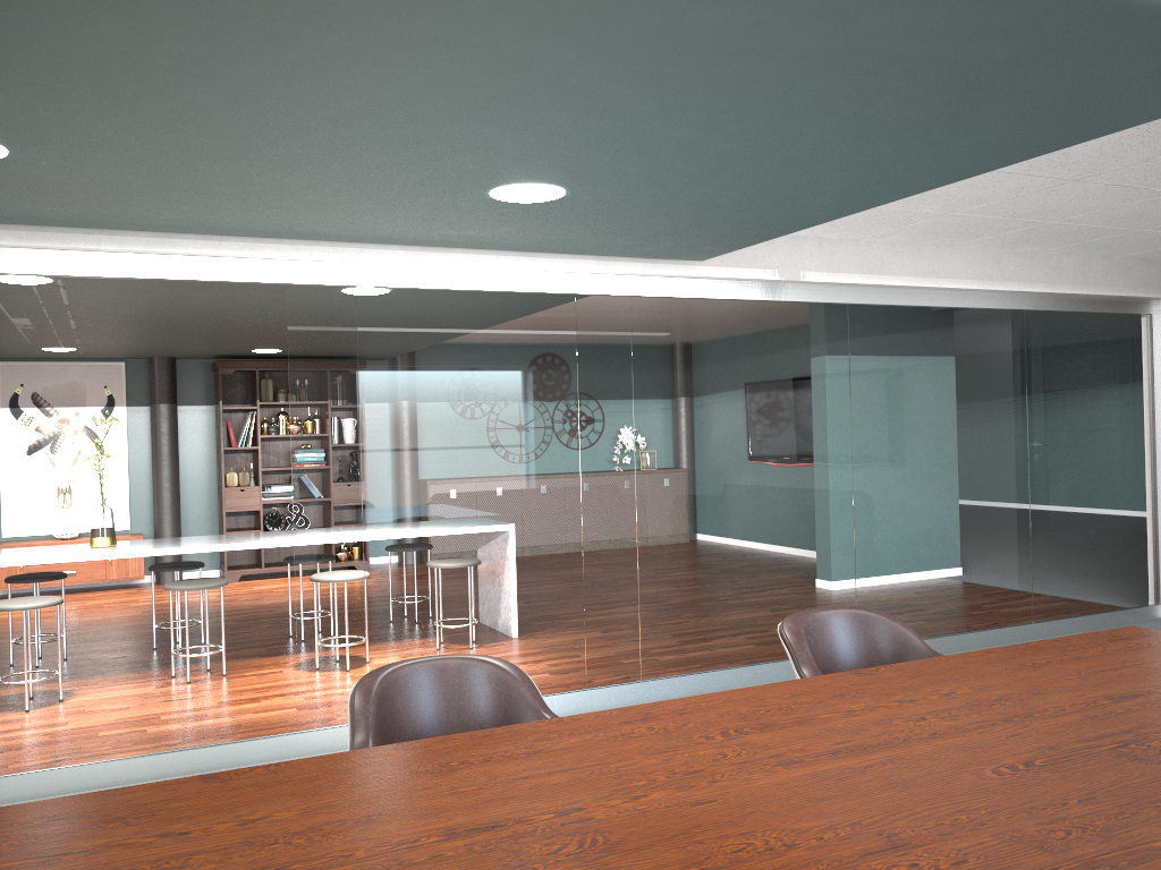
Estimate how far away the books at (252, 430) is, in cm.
923.3
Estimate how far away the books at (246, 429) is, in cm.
921.8
